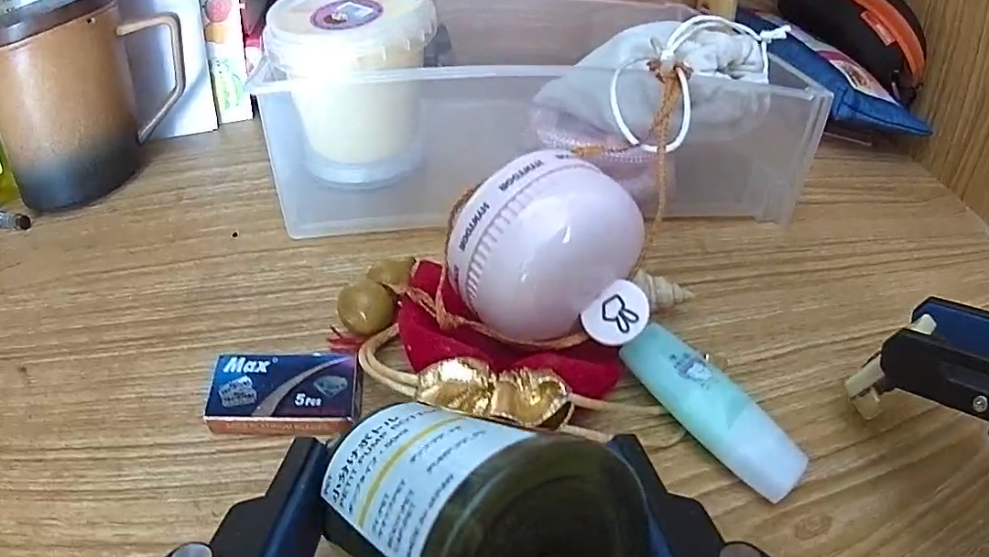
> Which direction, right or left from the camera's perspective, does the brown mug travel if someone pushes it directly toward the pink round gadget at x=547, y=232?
Right.
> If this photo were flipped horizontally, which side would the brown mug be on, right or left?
Right.
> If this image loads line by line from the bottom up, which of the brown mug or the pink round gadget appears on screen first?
The pink round gadget.
